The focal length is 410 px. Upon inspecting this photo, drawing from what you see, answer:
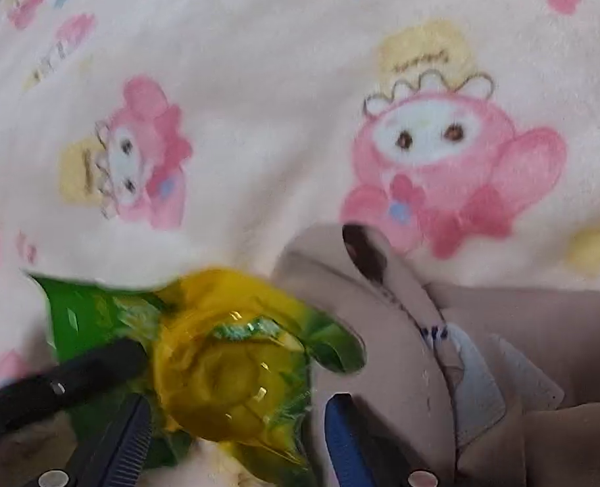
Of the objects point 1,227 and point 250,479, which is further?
point 1,227

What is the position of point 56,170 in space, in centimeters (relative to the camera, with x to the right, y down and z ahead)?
(-15.1, -5.1, 22.2)

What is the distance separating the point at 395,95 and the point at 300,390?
113mm

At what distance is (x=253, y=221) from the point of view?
165mm

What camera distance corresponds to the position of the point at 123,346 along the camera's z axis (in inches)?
5.60

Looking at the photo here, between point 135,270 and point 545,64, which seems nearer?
point 545,64

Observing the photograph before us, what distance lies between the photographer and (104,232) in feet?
0.673

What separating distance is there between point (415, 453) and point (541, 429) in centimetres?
3.7

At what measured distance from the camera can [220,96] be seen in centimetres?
18.0

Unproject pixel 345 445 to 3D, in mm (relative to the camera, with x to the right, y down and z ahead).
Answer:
(13, 49, 92)

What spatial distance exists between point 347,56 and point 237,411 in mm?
148

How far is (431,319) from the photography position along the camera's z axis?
0.371ft

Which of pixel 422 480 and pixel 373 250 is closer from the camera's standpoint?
pixel 422 480

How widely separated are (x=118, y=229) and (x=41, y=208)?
0.081 metres

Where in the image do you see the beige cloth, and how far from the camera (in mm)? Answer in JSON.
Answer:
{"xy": [539, 360], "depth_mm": 100}

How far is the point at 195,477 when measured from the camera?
147mm

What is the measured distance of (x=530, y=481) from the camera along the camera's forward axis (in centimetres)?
8.3

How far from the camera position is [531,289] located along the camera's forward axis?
0.109m
